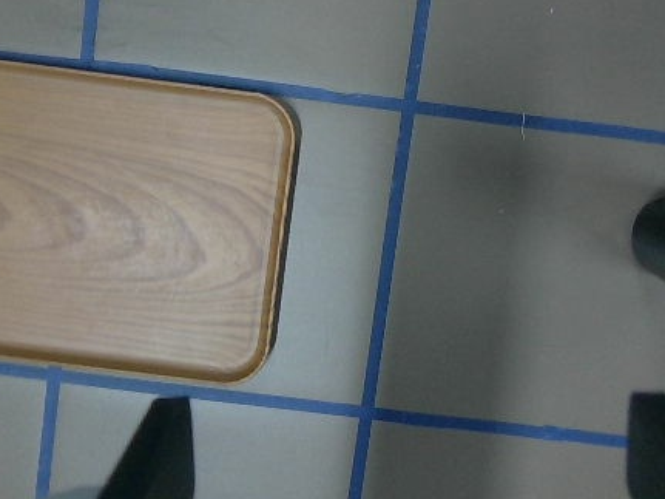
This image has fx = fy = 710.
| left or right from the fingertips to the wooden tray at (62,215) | left |
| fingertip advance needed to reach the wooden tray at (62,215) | 37.8 cm |
